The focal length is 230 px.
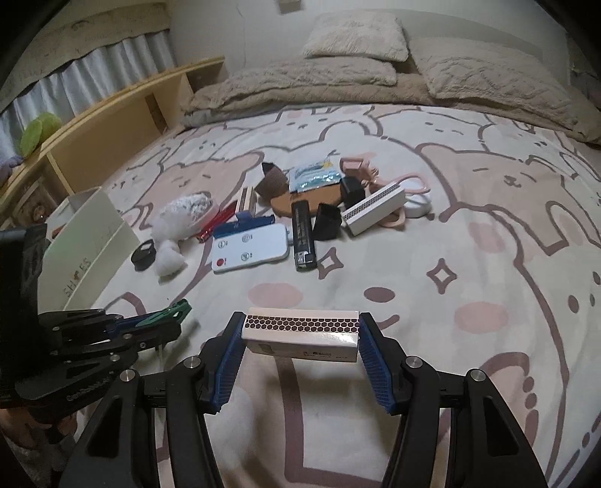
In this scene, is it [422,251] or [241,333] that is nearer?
[241,333]

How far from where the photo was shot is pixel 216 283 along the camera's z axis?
0.22 m

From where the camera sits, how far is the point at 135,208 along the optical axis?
41.2 cm

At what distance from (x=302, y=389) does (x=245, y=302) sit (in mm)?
92

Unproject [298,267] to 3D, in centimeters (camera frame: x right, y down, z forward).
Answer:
(-0.4, 0.8, 20.8)

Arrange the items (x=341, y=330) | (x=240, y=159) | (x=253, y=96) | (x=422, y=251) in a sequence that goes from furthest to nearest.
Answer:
(x=253, y=96), (x=240, y=159), (x=422, y=251), (x=341, y=330)

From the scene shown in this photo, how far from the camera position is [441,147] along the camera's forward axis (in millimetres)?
316

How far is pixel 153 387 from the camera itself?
6.2 cm

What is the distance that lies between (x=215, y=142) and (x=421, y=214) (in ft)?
1.90

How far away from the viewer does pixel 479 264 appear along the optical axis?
16.4 centimetres

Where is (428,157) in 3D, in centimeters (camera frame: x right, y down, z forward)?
(19.8, -15.9, 30.0)

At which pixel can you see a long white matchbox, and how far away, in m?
(301, 330), 0.100 m

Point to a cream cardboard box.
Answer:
[90, 240]

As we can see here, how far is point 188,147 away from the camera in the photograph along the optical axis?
60.4cm

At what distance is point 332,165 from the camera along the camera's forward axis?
11.94 inches

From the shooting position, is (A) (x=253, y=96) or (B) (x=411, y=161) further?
(A) (x=253, y=96)

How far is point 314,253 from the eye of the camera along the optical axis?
206mm

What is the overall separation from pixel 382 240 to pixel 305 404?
0.16 metres

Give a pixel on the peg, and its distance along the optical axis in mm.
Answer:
(169, 312), 166 mm

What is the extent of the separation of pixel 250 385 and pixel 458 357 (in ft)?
0.47
